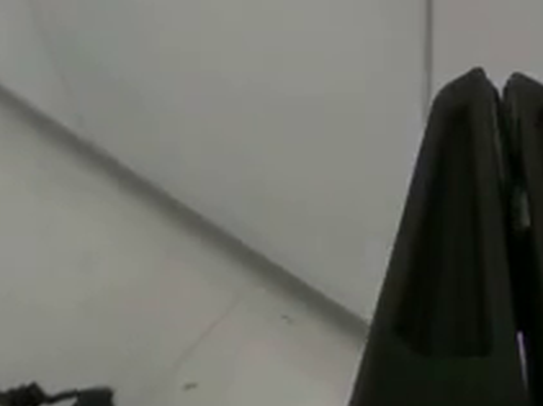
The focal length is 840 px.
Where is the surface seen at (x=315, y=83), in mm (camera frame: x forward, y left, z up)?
(523, -28, 74)

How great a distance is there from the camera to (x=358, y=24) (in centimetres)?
44.2

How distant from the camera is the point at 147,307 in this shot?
34.68 inches

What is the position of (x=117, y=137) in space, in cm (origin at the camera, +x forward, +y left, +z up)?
(85.6, 14.5, 6.5)

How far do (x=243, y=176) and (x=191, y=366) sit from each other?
0.22 meters

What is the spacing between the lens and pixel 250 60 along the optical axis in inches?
22.33

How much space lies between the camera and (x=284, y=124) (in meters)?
0.59

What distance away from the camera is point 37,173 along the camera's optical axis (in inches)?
39.43

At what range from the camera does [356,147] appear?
544mm

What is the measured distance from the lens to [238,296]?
34.07 inches

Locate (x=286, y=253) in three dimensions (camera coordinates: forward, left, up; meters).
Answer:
(0.784, -0.017, -0.045)

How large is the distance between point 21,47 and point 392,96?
50.5 centimetres

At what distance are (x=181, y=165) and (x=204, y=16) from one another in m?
0.24

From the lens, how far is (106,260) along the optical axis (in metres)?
0.92

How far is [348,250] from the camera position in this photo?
0.68 metres
